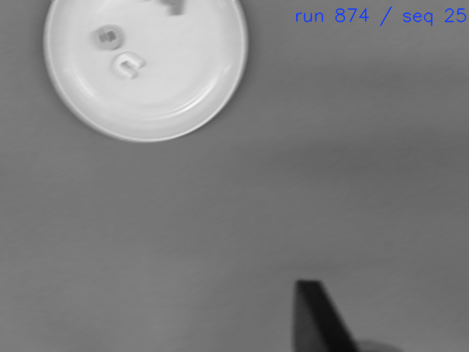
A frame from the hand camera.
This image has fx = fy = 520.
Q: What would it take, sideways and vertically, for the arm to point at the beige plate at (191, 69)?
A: 1.0 inches to the right and 2.0 inches up should do it.
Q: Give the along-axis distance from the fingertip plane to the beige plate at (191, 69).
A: Looks like 15.1 inches.
